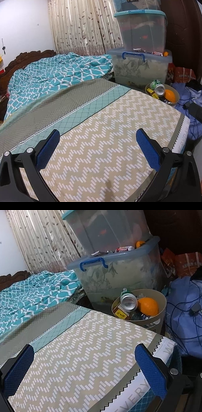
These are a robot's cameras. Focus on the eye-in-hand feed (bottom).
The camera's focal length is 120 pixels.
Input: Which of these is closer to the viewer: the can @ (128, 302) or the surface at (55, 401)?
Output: surface at (55, 401)
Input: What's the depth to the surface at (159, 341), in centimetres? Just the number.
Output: 25.7
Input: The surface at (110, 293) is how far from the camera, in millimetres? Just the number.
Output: 636
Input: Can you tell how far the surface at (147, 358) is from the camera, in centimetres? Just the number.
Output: 9.0
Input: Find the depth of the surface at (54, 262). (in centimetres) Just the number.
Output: 166.7
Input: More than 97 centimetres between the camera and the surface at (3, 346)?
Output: no
